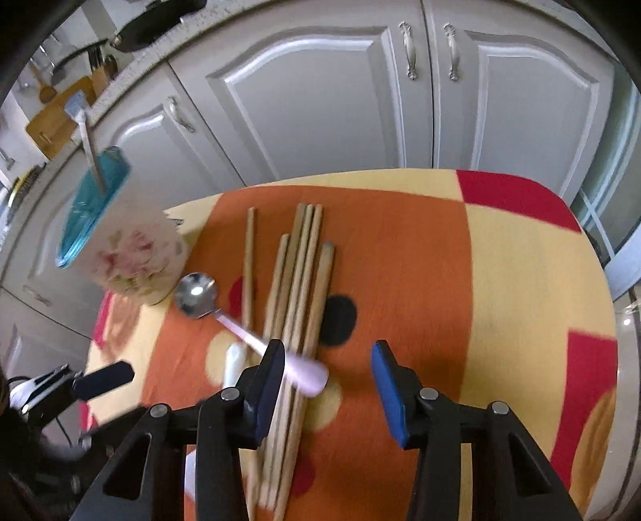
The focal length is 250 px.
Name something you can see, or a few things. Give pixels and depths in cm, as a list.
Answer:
- chopsticks (299, 289): 17.6 cm

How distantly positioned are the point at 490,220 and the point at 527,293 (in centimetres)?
6.6

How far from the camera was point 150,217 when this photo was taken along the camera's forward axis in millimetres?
176

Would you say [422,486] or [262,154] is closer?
[422,486]

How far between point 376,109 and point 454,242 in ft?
1.109

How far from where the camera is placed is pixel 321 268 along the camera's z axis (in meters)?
0.178

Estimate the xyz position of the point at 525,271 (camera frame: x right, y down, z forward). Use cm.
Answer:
(14.8, -0.9, 13.5)

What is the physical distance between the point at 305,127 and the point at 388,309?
41.2 cm

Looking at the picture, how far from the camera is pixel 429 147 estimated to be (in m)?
0.403

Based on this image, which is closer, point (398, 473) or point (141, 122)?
point (398, 473)

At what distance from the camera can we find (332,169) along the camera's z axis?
497mm

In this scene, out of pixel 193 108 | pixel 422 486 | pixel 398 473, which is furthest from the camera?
pixel 193 108

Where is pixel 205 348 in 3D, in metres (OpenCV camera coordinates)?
(-0.095, 0.052, 0.180)

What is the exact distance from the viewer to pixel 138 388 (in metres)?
0.180

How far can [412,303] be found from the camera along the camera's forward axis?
0.153 m

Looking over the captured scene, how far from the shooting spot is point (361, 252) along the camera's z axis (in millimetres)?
179

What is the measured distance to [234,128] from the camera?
410mm

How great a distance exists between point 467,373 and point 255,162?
1.814 feet
